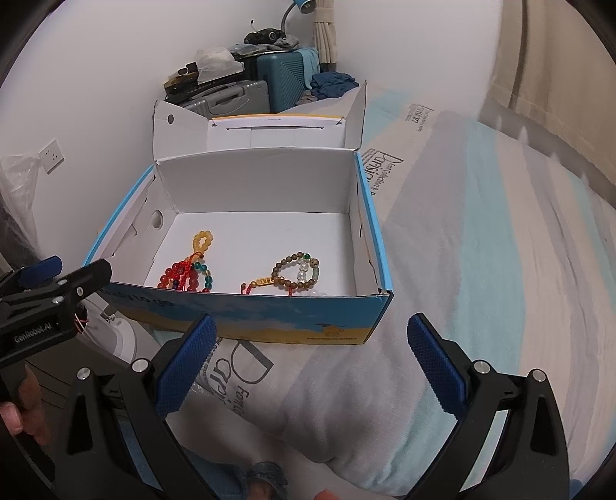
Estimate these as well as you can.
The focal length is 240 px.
Say whether the spot at 151,117 sits closer to the lens than the striped duvet located at 481,250 does. (yes/no)
no
Say whether the spot at 292,272 sits closer to the lens than the spot at 438,169 does. (yes/no)
yes
Say whether the spot at 190,375 sits closer to the lens than the spot at 114,267 does. (yes/no)
yes
